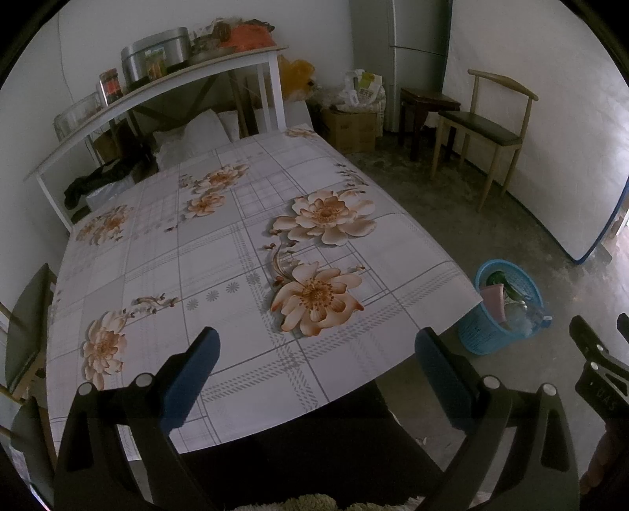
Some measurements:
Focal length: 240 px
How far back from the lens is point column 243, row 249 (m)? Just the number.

0.280

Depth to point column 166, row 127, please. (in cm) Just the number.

124.0

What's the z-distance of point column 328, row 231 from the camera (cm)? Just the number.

28.6

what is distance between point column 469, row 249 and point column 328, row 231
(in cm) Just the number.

86.1

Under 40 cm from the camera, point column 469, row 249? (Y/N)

N

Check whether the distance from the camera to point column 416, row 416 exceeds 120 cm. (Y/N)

N

